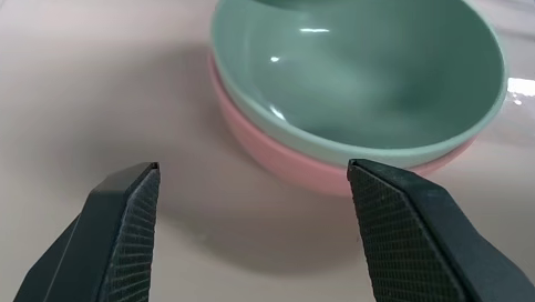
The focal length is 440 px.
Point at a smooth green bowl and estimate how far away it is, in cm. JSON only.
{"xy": [393, 77], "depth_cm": 24.2}
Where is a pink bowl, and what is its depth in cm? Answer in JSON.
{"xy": [327, 179], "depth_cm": 17.1}
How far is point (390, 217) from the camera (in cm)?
8.0
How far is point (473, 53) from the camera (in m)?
0.198
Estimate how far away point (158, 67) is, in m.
0.272
